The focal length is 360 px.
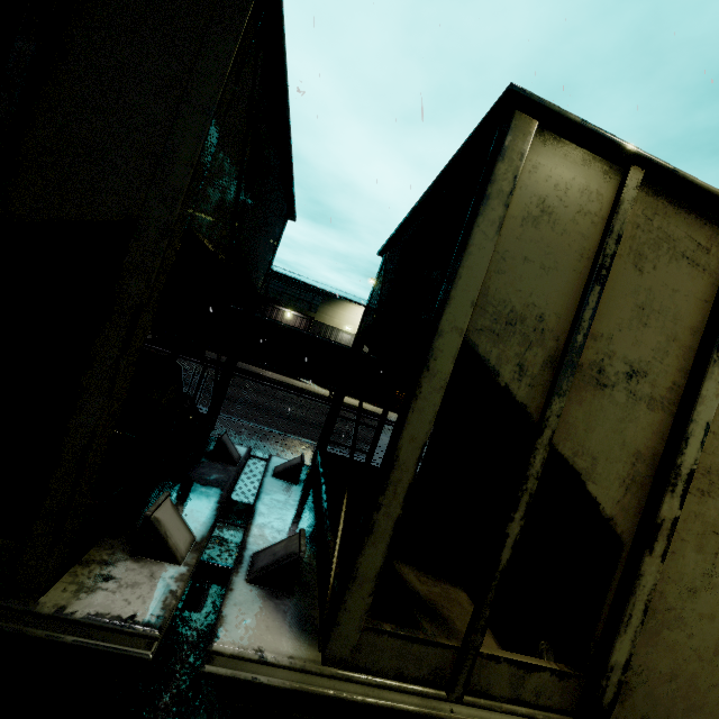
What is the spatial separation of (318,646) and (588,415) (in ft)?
5.96

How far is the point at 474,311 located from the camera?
1.76m

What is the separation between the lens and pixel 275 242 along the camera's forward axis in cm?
419

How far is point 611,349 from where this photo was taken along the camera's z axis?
6.19ft

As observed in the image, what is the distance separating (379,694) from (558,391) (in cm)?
174

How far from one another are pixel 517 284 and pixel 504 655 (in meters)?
1.92

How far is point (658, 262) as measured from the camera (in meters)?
1.91

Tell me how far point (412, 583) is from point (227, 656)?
1.12 metres

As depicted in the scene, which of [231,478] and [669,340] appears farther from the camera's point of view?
[231,478]

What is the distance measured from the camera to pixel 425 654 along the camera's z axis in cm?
180

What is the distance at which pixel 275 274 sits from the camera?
99.7 feet

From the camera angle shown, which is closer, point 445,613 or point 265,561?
point 445,613

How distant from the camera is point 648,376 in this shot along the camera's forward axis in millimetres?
1927

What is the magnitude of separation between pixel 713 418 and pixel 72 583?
3.41m

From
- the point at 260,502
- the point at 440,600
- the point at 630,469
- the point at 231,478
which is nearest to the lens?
the point at 630,469

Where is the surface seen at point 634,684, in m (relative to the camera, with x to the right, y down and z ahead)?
(1.52, 1.80, 1.99)

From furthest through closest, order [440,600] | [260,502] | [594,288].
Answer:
[260,502] > [440,600] > [594,288]

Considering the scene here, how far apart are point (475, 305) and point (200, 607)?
4.01m

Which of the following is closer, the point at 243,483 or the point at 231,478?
the point at 231,478

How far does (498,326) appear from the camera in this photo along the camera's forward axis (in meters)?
1.78

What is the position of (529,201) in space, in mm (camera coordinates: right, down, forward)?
(844, -783, 1782)

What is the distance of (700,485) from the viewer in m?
2.01

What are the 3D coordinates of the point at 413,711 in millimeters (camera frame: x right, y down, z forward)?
(270, 1743, 1779)
